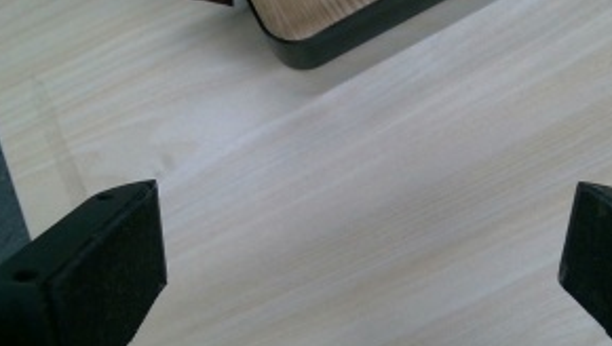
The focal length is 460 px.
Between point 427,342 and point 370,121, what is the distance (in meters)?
0.110

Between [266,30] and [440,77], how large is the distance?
88 millimetres

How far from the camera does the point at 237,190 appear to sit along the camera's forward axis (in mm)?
234

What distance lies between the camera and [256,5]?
246mm

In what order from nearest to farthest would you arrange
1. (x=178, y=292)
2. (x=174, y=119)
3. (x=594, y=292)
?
(x=594, y=292) → (x=178, y=292) → (x=174, y=119)

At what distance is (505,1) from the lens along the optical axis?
0.234m

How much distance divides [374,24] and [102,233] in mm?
186

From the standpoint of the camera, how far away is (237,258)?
226 millimetres

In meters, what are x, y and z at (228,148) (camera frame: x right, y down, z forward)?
(-0.039, -0.012, 0.240)

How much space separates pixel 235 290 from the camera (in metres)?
0.223

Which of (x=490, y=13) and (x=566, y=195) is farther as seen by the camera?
(x=490, y=13)

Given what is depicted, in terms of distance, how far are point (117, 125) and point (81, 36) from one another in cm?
6.0

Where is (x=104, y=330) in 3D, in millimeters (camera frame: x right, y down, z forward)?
(-33, 26, 75)

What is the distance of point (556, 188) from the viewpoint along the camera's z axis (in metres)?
0.209

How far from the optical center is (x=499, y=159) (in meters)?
0.217

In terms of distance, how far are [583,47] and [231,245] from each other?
20.0 cm

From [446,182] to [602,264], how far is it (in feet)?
0.445

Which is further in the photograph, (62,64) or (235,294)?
(62,64)

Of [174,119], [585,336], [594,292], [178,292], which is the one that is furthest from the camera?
[174,119]

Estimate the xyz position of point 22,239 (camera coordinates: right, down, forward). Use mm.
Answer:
(-566, 134, 935)

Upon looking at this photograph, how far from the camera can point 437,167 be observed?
22.1 cm

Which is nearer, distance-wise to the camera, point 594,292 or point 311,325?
point 594,292

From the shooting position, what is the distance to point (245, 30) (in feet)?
0.835
